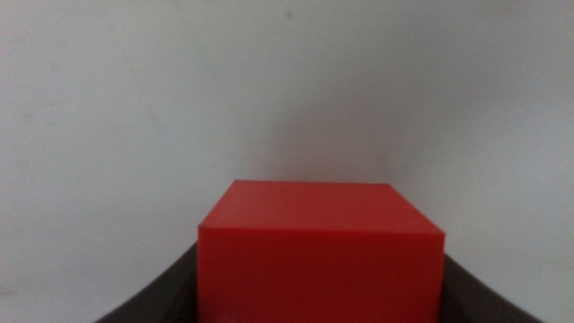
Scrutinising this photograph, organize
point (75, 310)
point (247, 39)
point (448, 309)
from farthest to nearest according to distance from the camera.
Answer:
point (75, 310), point (247, 39), point (448, 309)

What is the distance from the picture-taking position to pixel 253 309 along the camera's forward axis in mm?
93

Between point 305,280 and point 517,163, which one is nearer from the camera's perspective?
point 305,280

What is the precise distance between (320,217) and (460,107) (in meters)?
0.076

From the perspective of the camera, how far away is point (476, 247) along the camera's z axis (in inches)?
6.10

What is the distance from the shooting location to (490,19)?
139 mm

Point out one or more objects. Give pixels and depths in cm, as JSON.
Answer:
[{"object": "red cube", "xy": [320, 256], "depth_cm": 9.1}]

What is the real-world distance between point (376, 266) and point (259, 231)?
2.7cm

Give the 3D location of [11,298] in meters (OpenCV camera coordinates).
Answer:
(-0.111, 0.055, 0.162)

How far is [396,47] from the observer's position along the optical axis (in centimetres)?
14.1

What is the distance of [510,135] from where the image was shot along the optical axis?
0.147 m

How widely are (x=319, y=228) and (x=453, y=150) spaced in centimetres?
7.9

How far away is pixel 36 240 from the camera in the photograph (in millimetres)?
157

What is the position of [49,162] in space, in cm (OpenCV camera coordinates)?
(-8.8, 0.1, 15.1)

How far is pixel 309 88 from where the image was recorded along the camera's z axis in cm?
14.4

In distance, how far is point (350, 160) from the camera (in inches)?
5.85

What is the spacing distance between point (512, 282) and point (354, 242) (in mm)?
102

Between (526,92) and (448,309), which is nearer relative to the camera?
(448,309)
